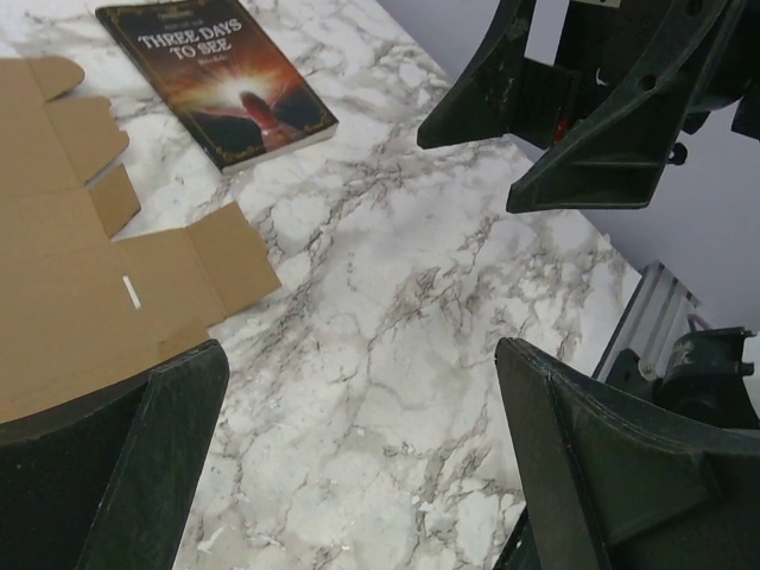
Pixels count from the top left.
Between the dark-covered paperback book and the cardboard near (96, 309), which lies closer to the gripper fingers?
the cardboard
